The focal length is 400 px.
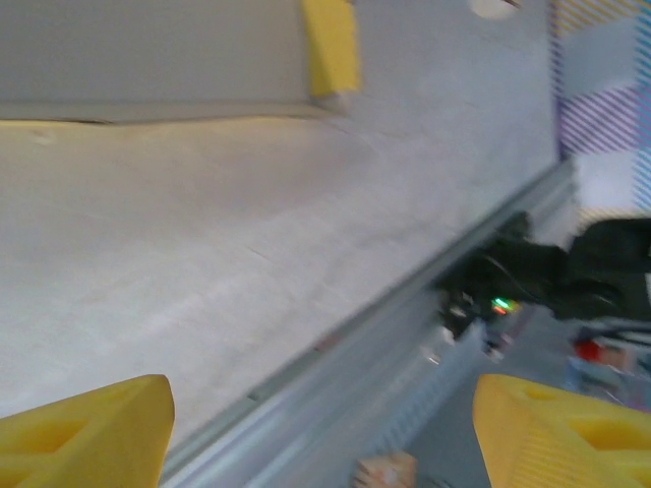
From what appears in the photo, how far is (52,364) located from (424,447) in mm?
334

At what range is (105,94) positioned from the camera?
17.2 cm

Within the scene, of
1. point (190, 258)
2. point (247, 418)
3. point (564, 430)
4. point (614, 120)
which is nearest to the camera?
point (564, 430)

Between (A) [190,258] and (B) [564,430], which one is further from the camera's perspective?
(A) [190,258]

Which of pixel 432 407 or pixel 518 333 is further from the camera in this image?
pixel 518 333

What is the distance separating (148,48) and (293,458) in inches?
10.00

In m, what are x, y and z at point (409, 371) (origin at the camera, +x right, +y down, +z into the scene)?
(0.078, 0.110, 0.348)

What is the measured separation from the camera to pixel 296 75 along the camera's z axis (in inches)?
9.48

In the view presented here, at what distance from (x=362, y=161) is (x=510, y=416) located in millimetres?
229

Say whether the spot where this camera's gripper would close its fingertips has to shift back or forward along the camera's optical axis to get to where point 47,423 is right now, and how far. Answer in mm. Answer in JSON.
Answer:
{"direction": "back", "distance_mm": 22}

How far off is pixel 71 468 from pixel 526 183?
53.8 centimetres

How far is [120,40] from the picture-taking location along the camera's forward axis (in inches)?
6.86

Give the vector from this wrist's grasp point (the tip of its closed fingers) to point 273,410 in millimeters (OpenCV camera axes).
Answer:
(-30, 67, 155)

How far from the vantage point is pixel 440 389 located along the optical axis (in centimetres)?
38.7

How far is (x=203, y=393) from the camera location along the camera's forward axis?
215 mm

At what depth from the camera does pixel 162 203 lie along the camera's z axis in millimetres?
192

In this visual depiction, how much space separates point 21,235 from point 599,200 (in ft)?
2.389

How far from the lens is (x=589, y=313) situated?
33.4 cm

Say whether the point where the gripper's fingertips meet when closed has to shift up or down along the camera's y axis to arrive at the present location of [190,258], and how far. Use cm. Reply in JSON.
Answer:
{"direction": "up", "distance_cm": 2.8}

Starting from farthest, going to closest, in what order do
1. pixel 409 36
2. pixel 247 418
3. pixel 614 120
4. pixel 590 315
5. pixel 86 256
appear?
pixel 614 120, pixel 590 315, pixel 409 36, pixel 247 418, pixel 86 256

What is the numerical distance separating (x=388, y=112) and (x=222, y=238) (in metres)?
0.166

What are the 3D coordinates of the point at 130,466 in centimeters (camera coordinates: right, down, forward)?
(-3.6, 4.2, 7.5)

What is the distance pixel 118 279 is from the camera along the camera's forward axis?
18.2cm

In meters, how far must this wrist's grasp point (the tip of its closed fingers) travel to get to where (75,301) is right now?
0.132

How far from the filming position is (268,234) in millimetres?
236

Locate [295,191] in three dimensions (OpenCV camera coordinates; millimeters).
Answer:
(-15, -33, 247)

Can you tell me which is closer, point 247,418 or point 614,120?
point 247,418
